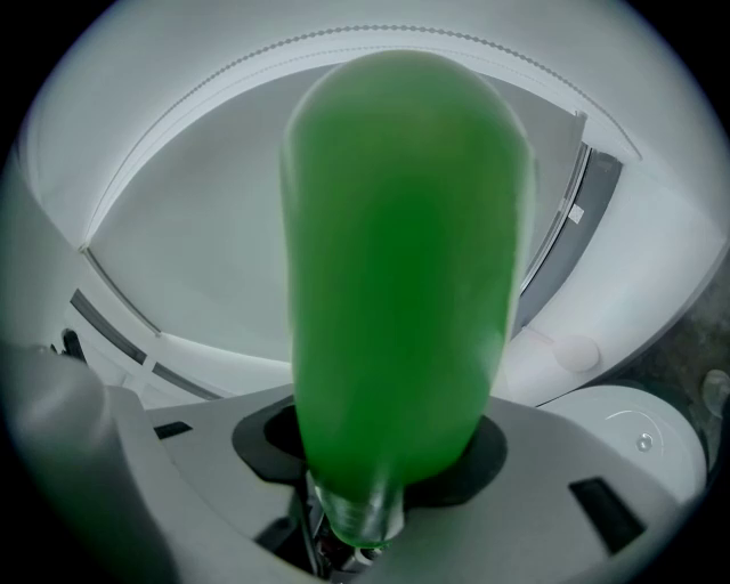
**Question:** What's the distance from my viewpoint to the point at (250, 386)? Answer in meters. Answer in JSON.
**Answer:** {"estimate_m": 0.789}

